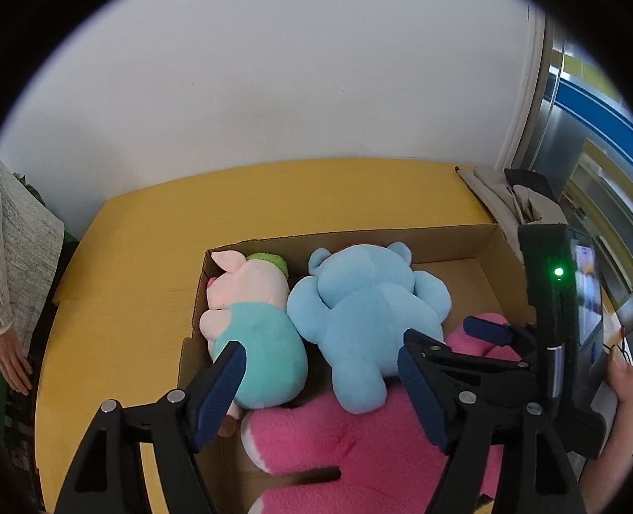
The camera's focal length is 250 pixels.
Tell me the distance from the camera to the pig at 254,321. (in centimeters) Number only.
21.1
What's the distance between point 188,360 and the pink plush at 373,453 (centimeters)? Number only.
18.1
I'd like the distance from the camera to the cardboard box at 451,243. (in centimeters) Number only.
34.8
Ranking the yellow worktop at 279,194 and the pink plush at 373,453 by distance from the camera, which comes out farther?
yellow worktop
